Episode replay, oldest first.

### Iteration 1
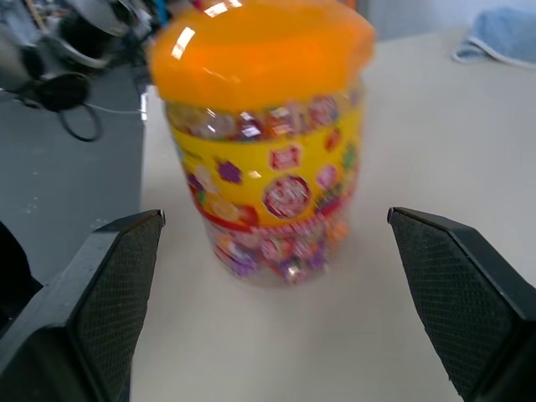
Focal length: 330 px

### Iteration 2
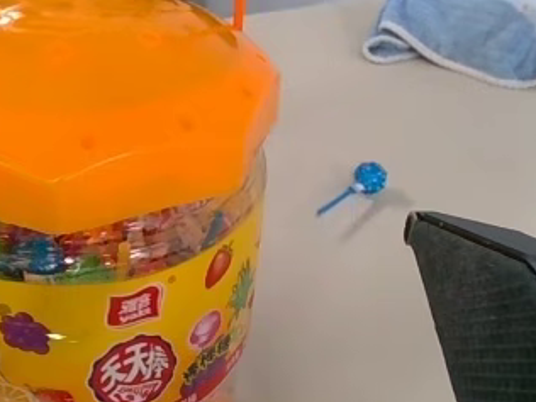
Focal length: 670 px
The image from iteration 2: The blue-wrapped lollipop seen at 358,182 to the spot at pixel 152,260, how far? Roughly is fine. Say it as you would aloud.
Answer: Thirty-five centimetres.
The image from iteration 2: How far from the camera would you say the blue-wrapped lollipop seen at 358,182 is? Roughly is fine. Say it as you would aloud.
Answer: Fifty-four centimetres.
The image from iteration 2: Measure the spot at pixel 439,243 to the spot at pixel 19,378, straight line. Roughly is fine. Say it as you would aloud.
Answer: Seventeen centimetres.
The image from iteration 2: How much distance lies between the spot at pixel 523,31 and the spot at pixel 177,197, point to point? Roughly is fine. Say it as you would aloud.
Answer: Seventy-five centimetres.
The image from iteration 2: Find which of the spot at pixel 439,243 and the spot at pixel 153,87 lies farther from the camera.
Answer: The spot at pixel 153,87.
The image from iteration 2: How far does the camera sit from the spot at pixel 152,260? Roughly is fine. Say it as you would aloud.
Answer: Twenty-one centimetres.
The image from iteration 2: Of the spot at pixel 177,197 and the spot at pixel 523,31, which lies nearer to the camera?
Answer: The spot at pixel 177,197.
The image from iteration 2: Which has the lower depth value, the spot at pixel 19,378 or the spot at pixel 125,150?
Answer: The spot at pixel 125,150.
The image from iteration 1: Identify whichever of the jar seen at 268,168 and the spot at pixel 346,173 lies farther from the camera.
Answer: The spot at pixel 346,173.
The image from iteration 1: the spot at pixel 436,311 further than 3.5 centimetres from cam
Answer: Yes.
